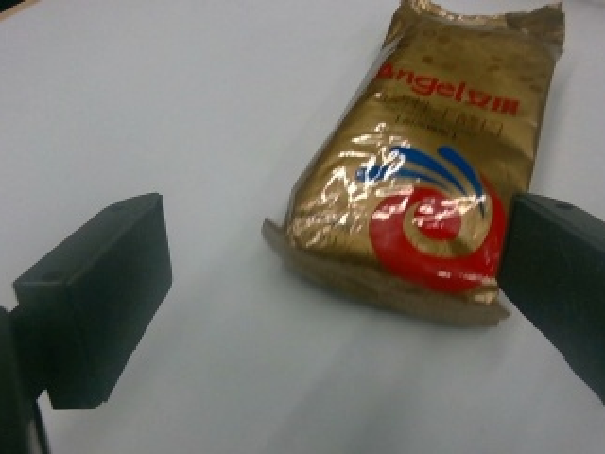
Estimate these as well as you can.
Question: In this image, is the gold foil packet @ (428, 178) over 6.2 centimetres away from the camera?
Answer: Yes.

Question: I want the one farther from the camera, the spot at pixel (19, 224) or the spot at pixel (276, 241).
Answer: spot at pixel (19, 224)

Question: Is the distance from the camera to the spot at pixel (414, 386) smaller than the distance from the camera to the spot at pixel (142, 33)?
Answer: Yes.

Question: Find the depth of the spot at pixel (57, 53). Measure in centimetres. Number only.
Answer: 28.9

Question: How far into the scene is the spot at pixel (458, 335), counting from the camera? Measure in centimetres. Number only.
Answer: 14.7

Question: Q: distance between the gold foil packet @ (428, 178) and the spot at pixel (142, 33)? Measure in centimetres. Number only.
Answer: 24.7

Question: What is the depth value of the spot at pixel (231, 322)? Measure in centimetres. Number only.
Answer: 15.9

